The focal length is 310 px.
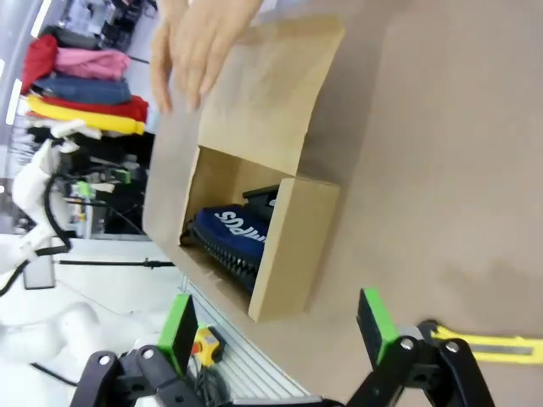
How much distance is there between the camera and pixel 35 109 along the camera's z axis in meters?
1.295

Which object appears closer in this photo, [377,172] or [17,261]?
[377,172]

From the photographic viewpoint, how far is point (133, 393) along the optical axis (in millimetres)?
88

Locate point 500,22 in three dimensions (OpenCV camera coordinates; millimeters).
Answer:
(243, -200, 217)

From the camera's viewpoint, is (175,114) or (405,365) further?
(175,114)

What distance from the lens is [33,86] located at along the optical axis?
4.232 ft

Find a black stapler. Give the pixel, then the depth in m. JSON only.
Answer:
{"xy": [263, 196], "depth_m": 0.449}

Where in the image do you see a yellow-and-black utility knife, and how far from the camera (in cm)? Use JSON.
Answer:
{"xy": [487, 344], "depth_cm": 22.0}

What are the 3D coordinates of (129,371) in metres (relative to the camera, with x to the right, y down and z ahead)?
(-0.050, 0.057, 0.089)

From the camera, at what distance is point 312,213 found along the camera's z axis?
353 mm

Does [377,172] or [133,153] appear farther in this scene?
[133,153]

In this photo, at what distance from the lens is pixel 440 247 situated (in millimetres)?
276

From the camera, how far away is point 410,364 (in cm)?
8.3

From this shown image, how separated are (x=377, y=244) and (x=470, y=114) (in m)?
0.175

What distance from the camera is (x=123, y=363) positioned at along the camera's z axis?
92mm

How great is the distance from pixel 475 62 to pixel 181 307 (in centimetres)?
34.2

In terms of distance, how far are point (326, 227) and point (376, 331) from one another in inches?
10.80

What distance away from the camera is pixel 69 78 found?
55.64 inches

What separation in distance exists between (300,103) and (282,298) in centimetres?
23.2
